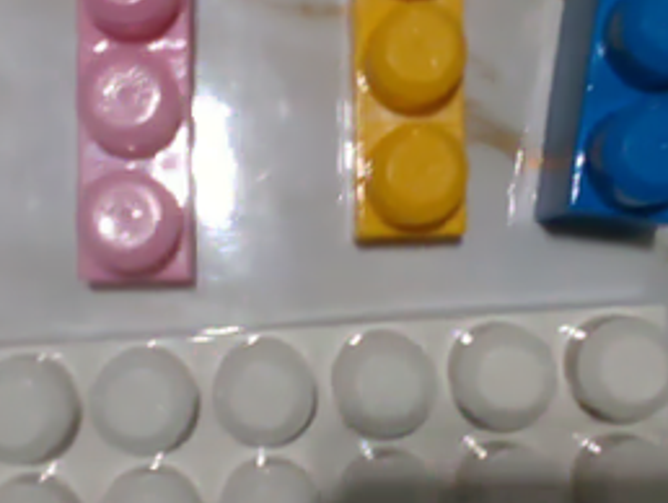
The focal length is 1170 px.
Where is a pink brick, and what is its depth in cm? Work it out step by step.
Pixel: (138, 224)
Endpoints: (79, 45), (193, 45)
Span in the image = 193 - 79 = 114 px
True span ≈ 3.1 cm
Depth = focal length · true span / span in the image = 1170 · 3.1 / 114 = 31.8 cm
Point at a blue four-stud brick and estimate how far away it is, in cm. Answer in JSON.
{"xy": [622, 159], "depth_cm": 29.1}
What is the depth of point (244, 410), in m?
0.302
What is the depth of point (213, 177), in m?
0.343
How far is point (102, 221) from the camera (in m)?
0.305
